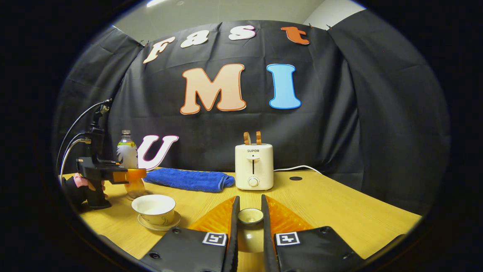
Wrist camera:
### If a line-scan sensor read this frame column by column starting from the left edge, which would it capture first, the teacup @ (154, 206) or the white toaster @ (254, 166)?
the teacup

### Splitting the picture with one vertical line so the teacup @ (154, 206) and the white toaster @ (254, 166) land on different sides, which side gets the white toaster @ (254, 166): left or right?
right

